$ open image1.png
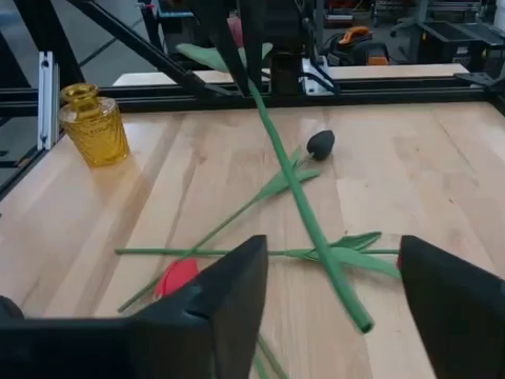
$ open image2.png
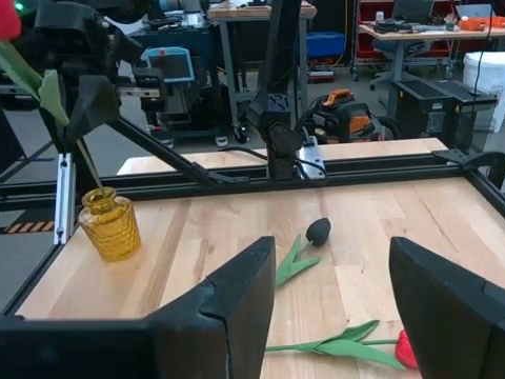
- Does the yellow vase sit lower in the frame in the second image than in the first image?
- Yes
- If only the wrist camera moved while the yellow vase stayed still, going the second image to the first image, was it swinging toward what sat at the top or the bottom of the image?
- The bottom
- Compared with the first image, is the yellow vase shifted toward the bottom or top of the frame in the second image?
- Bottom
